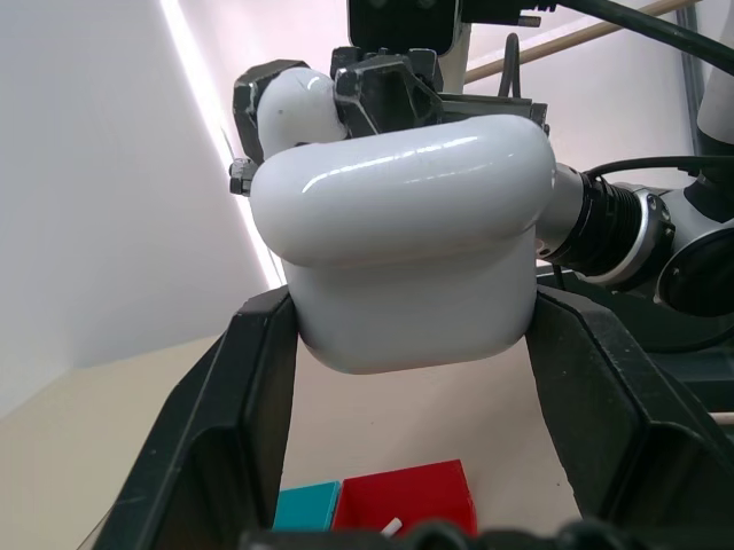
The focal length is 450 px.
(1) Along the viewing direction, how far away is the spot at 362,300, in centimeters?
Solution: 8.7 centimeters.
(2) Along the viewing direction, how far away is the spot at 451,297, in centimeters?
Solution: 8.6 centimeters.
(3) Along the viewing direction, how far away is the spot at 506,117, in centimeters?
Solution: 7.4 centimeters.
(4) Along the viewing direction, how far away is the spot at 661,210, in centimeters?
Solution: 27.0 centimeters.
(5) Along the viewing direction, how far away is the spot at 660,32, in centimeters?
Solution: 17.0 centimeters.
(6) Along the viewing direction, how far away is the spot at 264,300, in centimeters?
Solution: 8.7 centimeters.
